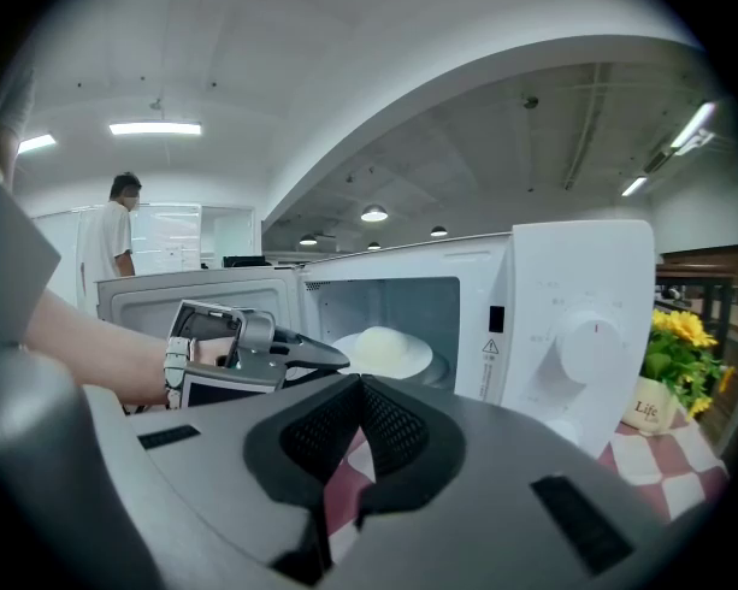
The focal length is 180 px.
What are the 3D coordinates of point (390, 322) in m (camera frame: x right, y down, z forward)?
(0.063, 0.079, 0.527)

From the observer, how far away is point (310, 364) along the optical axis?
174 millimetres

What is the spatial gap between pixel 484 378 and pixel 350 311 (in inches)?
13.72

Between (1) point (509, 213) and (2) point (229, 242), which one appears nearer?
(2) point (229, 242)

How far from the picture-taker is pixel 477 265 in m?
0.139

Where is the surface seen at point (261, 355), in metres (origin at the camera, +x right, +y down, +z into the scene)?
(-0.089, 0.051, 0.134)

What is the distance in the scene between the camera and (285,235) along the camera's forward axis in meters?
4.887

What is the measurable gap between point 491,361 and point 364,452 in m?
0.198

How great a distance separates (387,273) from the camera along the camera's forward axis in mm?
204

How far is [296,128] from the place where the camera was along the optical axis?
1.815m

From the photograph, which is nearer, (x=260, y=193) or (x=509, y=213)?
(x=260, y=193)

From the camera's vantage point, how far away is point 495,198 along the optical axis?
381.4 centimetres

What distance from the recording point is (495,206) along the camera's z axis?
12.671ft

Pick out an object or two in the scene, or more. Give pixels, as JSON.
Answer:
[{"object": "person", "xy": [117, 230]}, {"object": "plate", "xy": [385, 349]}]

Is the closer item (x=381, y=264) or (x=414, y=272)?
(x=414, y=272)

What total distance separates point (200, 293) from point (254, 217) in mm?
3416

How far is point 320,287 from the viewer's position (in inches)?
14.27

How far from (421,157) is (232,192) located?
11.547 feet
